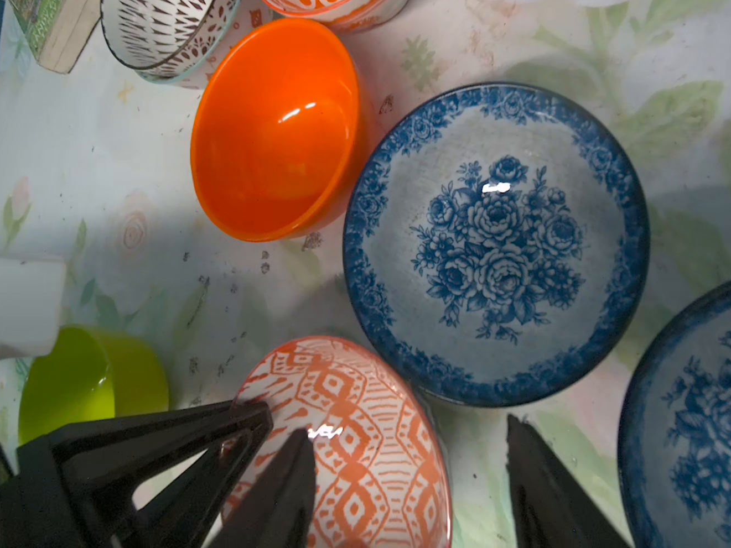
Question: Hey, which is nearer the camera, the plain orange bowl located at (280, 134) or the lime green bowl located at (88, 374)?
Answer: the plain orange bowl

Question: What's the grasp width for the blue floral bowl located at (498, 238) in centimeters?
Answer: 11.3 cm

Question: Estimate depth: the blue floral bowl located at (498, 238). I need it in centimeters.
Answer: 18.4 cm

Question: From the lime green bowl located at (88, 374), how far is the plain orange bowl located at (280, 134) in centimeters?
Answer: 23.2 cm

